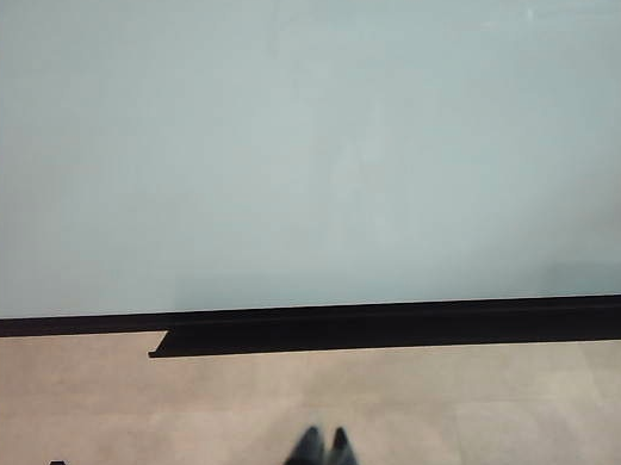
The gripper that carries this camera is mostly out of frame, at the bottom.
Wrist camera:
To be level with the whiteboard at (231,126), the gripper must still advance 349 mm.
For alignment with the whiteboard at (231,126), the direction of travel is left.
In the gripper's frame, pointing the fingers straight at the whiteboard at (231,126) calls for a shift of 108 mm to the left and 55 mm down.
